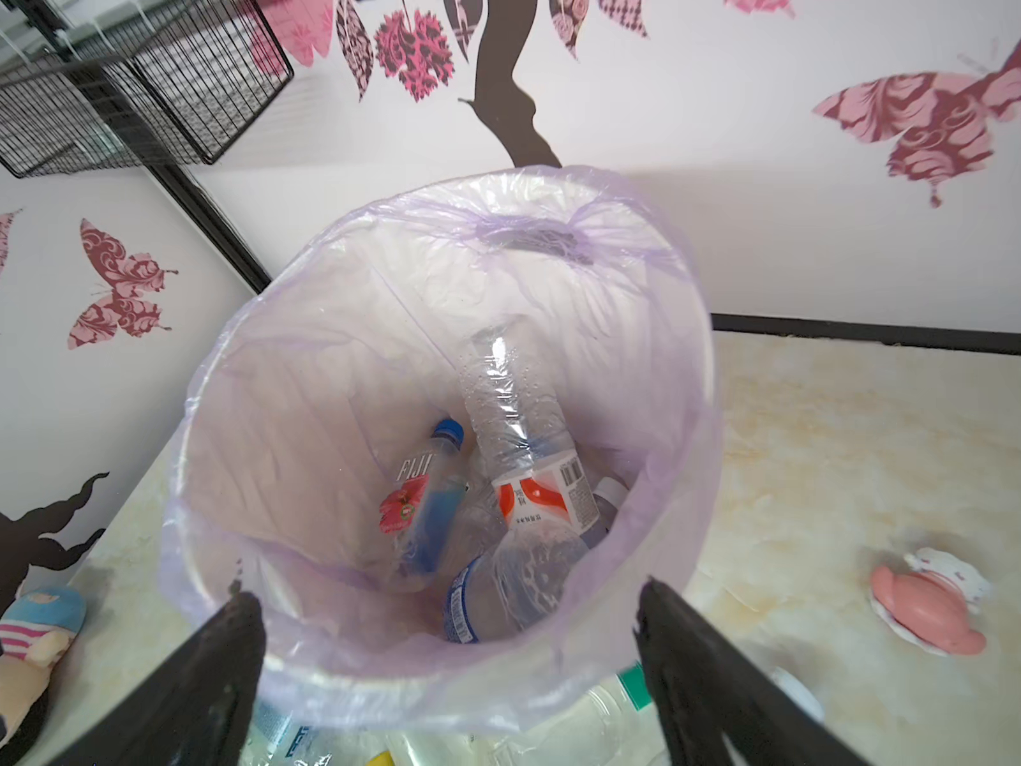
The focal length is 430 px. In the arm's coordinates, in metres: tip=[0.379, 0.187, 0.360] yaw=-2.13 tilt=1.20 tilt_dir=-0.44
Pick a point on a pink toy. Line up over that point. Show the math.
Pink toy: pixel (924, 602)
Going straight down, the gripper lands at: (505, 657)
Gap right in the picture: about 0.244 m
Gap up in the picture: about 0.059 m
Picture right, in the arm's axes = (cos(yaw), sin(yaw)) = (cos(-2.13), sin(-2.13)) = (-0.531, -0.848)
Picture up, in the arm's axes = (-sin(yaw), cos(yaw)) = (0.848, -0.531)
Move = gap right * picture right + gap up * picture up = 0.244 * (-0.531, -0.848) + 0.059 * (0.848, -0.531) = (-0.080, -0.238) m
Target = tip + move = (0.379, 0.187) + (-0.080, -0.238) = (0.299, -0.051) m
Distance to move = sqrt((-0.080)^2 + (-0.238)^2) = 0.251 m
Lined up before the move (within 0.02 m)? 0.251 >= 0.02, so no
